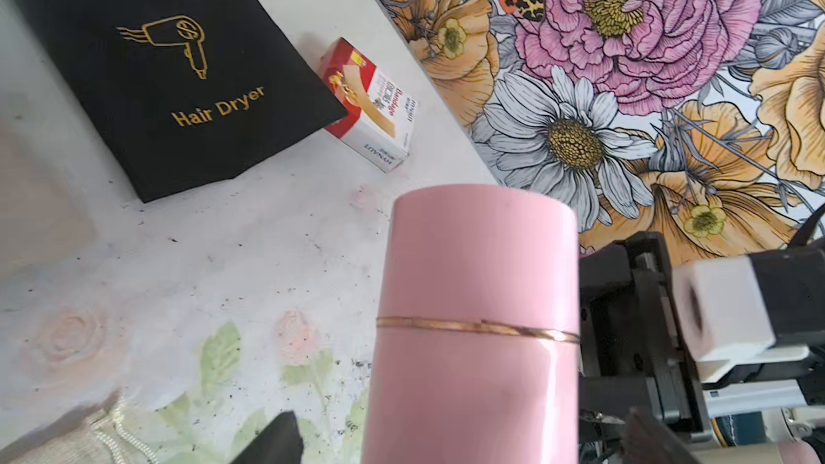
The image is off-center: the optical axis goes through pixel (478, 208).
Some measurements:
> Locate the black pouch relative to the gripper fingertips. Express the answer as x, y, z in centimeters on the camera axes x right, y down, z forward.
(-26.1, -14.8, 30.8)
